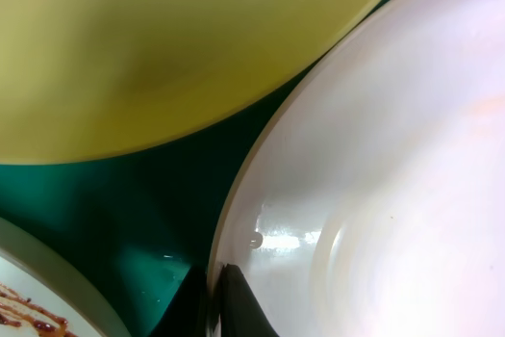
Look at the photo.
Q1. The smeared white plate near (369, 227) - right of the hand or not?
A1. yes

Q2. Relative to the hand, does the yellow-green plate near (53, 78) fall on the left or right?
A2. Left, no doubt.

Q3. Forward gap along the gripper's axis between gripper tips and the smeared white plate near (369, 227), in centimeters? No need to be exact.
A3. Approximately 1 centimeter.

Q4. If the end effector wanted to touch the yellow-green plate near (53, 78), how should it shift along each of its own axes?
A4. You'd move 4.0 cm left, 5.8 cm up and 1.1 cm forward.

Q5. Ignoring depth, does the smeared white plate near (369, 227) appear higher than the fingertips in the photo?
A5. Yes.

